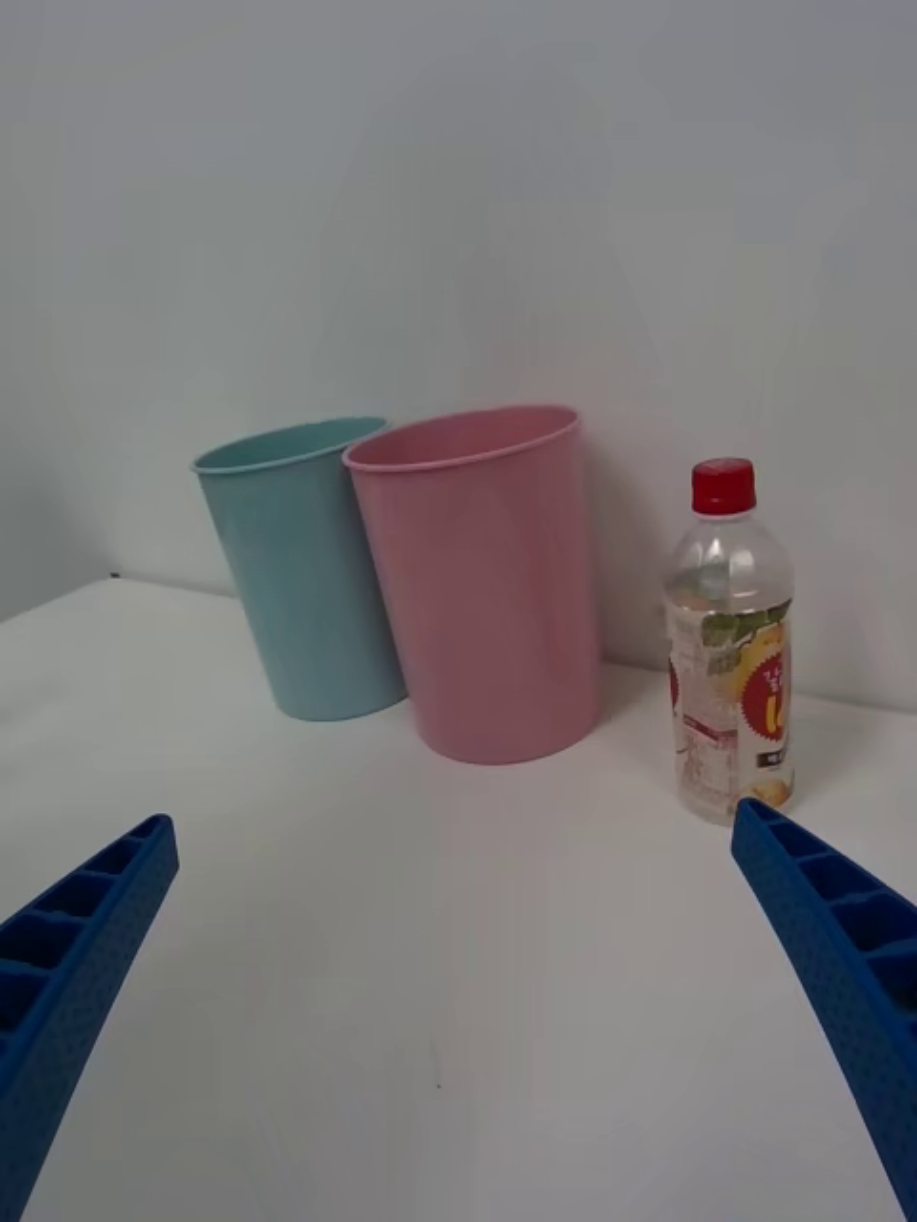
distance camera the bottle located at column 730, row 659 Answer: 15.5 inches or so.
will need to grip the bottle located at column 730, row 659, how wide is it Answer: Around 2.4 inches across.
